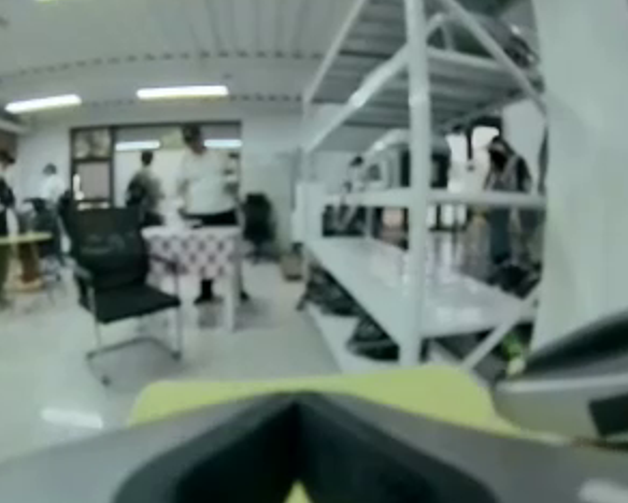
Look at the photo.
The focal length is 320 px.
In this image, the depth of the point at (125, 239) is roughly 180.4 cm.
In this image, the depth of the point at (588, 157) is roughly 72.4 cm.
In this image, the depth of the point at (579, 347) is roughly 15.4 cm.
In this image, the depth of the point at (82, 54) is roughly 295.7 cm.
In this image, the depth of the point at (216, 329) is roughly 234.6 cm.
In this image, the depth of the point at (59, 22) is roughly 220.1 cm.
